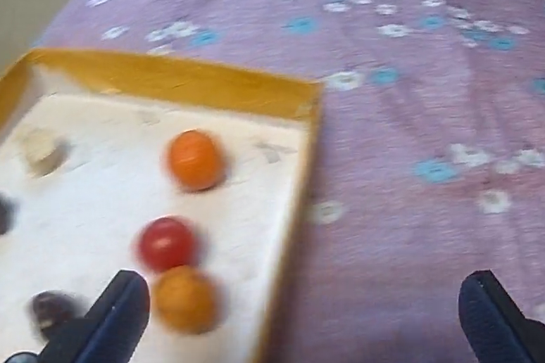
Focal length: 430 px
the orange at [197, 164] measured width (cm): 3
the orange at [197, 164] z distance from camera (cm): 23
